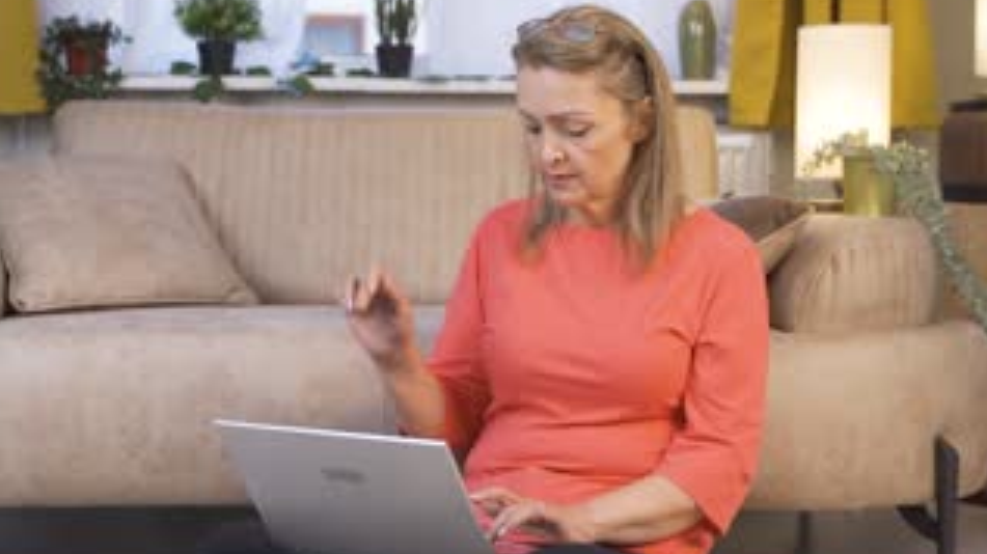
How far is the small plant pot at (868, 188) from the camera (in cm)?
400.4
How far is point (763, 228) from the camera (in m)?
3.242
